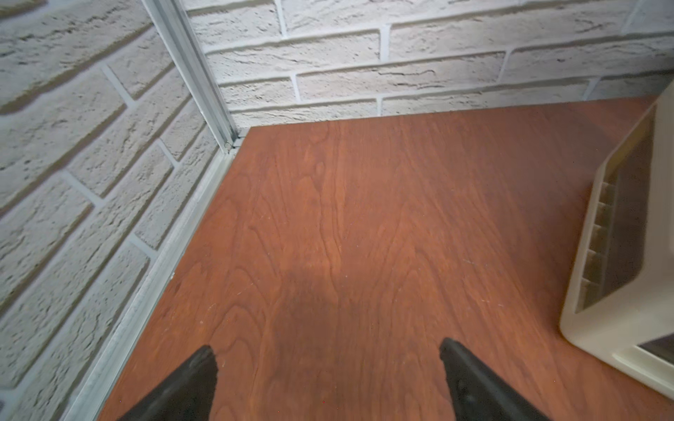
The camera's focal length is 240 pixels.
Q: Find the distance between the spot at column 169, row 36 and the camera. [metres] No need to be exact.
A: 0.34 metres, roughly.
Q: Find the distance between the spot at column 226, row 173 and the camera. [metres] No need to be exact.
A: 0.37 metres, roughly.
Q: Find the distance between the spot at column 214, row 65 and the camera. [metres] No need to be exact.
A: 0.39 metres, roughly.
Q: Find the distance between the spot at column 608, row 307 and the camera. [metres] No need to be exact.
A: 0.14 metres, roughly.
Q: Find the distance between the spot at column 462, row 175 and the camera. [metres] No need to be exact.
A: 0.29 metres, roughly.
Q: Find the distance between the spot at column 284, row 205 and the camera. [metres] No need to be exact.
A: 0.30 metres, roughly.
